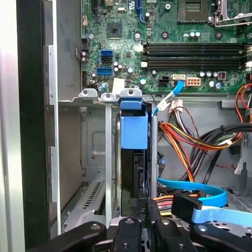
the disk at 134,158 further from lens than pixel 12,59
No.
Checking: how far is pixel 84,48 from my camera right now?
0.299 m.
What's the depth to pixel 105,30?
0.302 m.
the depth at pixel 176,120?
0.297 m.
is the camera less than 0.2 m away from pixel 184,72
No.
